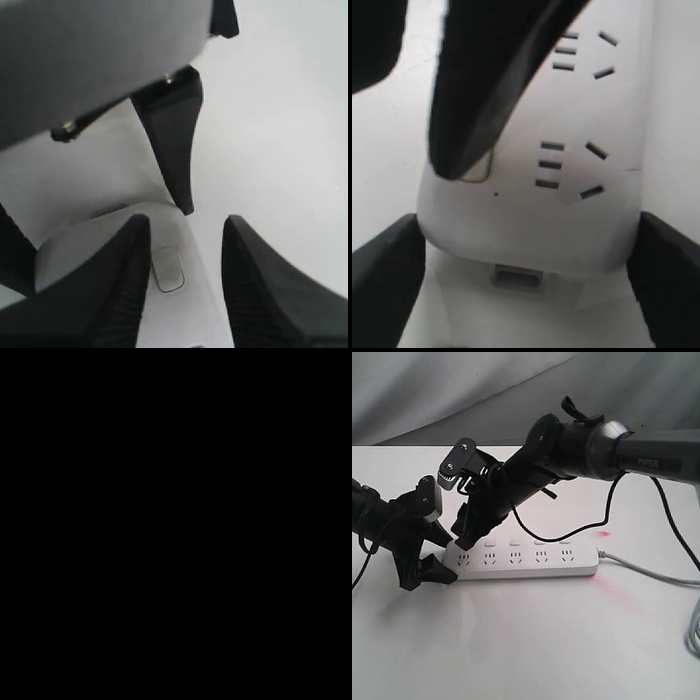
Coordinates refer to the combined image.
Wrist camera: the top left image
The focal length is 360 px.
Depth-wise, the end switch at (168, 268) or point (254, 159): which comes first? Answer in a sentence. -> Of point (254, 159) and the end switch at (168, 268), the one nearer the lens is the end switch at (168, 268).
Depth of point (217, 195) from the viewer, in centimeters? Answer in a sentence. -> The depth of point (217, 195) is 19.6 centimeters.
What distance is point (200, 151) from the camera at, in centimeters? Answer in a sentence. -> Point (200, 151) appears at a camera distance of 20.3 centimeters.
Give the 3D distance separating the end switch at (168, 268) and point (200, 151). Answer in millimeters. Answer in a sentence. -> Point (200, 151) lies at a distance from the end switch at (168, 268) of about 73 millimeters.
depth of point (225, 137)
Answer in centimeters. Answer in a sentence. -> Looking through the camera, point (225, 137) is about 20.7 centimeters away.
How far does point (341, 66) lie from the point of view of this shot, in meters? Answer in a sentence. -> Point (341, 66) is at a depth of 0.223 meters.
